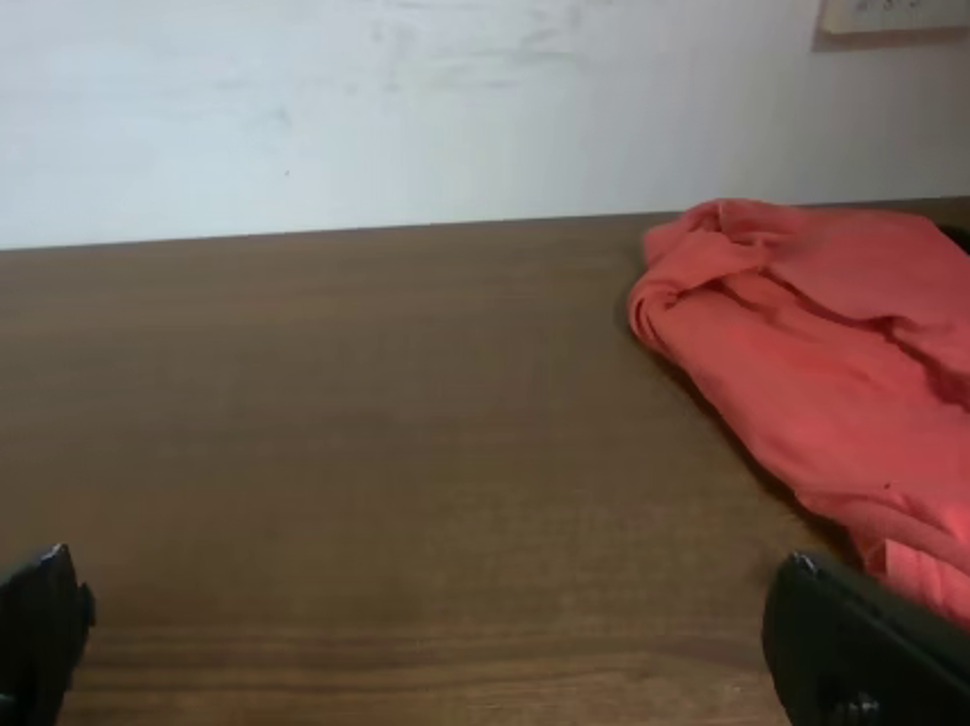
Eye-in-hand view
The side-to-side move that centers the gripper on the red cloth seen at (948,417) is 10 in right.
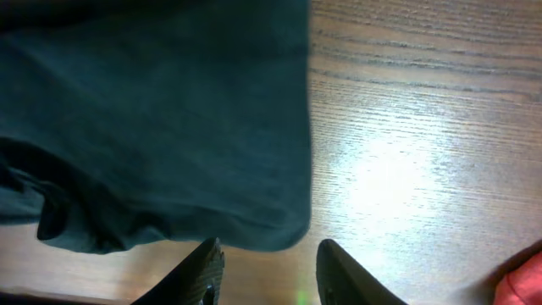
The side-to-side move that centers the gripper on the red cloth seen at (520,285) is 8 in right.
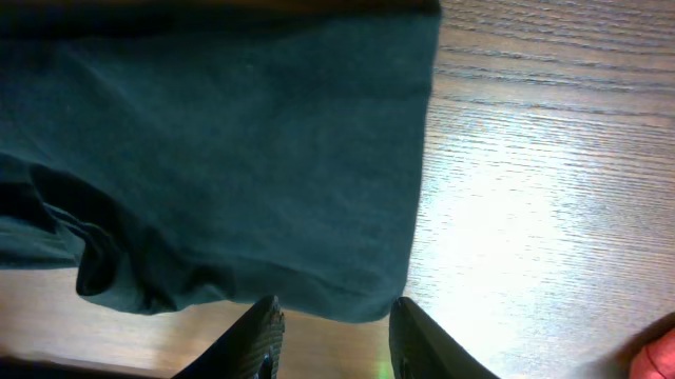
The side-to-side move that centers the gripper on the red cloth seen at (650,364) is 8 in right.
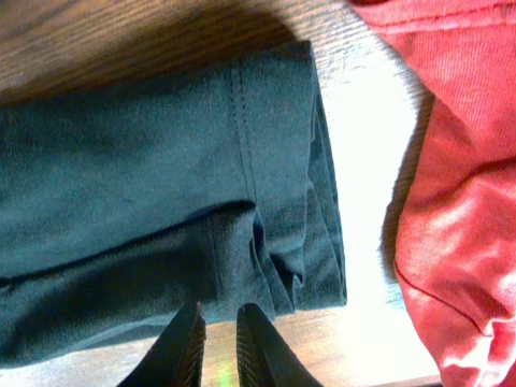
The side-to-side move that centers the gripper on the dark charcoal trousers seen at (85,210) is 2 in left.
